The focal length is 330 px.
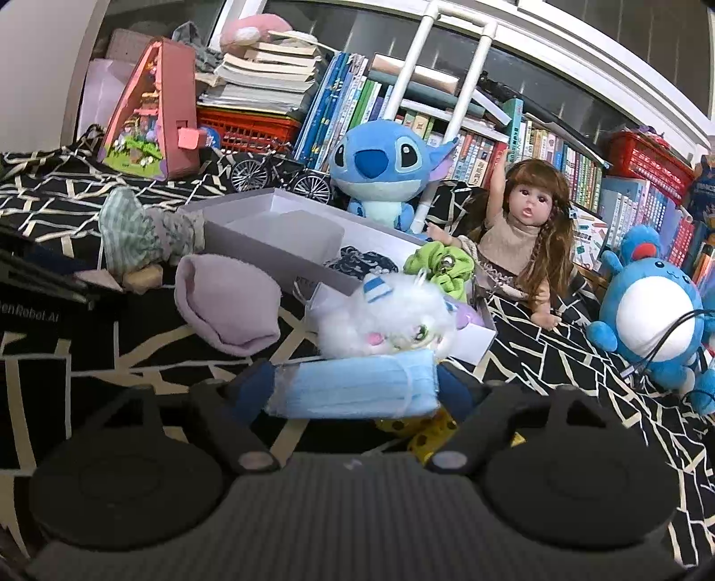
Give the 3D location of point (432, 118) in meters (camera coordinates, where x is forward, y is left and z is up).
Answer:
(0.523, -0.139, 0.291)

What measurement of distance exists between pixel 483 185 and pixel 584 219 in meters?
0.203

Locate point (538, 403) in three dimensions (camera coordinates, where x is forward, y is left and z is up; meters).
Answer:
(0.074, -0.049, -0.031)

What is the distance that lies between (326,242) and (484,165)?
15.48 inches

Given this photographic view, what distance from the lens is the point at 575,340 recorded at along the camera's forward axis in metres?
0.396

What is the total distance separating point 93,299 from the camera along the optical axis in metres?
0.158

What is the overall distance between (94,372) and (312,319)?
144 mm

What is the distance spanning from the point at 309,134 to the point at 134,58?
444mm

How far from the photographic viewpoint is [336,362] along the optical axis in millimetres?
142

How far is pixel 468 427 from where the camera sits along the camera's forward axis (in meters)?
0.067

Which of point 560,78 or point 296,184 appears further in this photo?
point 560,78

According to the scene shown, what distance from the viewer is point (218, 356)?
6.98 inches

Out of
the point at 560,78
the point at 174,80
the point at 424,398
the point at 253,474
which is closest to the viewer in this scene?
the point at 253,474

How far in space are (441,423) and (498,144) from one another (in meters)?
0.502

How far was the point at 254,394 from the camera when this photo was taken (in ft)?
0.344

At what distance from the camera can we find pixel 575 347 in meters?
0.372

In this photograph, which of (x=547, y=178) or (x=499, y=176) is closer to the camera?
(x=547, y=178)

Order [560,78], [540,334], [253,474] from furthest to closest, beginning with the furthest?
[560,78], [540,334], [253,474]

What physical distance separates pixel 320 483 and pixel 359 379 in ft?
0.278

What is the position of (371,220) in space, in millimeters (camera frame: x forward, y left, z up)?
(453, -25, 89)

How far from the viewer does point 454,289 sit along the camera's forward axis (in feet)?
0.996

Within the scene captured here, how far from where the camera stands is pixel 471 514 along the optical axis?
40 millimetres

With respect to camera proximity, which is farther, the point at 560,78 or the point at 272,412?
the point at 560,78
